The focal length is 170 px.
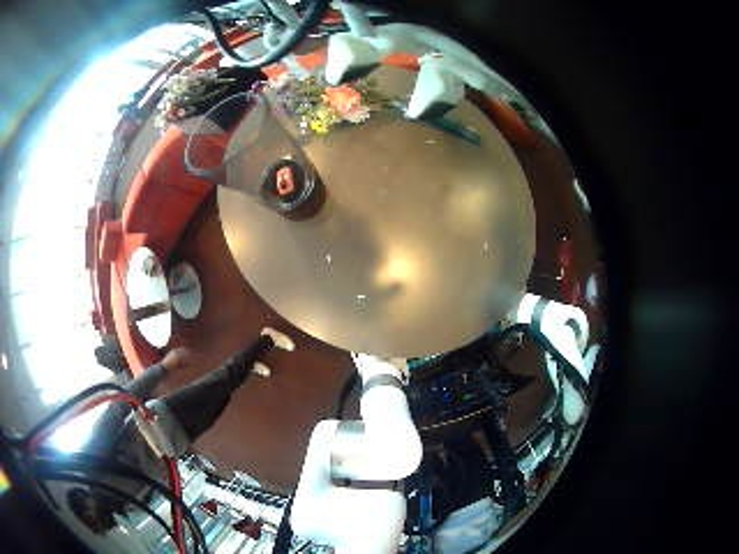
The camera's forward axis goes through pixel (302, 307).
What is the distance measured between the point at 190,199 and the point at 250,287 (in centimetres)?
93.1

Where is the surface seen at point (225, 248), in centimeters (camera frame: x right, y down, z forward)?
(-64.0, -50.7, 136.2)

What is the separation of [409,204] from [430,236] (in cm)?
7.8

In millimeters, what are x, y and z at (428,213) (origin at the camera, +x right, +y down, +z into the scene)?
(260, -191, 271)

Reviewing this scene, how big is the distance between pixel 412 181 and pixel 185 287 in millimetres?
1855

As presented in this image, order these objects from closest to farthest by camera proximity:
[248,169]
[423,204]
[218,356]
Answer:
[248,169]
[423,204]
[218,356]

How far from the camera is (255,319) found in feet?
4.612

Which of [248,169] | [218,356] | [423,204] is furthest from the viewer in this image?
[218,356]

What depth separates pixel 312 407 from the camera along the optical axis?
1.406 m

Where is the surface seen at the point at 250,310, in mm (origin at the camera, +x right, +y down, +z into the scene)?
(-411, 26, 1400)

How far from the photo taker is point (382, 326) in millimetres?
355

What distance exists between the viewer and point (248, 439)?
1873 mm

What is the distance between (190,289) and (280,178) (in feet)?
5.654

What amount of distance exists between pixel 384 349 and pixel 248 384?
158.2 cm

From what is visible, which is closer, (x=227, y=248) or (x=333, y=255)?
(x=333, y=255)

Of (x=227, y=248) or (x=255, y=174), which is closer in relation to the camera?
(x=255, y=174)

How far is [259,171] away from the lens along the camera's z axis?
0.165m

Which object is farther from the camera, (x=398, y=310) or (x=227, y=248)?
(x=227, y=248)

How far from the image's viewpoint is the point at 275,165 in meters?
0.167

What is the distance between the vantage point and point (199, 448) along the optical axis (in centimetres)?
268.6

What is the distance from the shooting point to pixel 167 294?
3.542 ft

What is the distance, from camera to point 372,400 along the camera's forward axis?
27.4 centimetres

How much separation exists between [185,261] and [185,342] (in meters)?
0.955
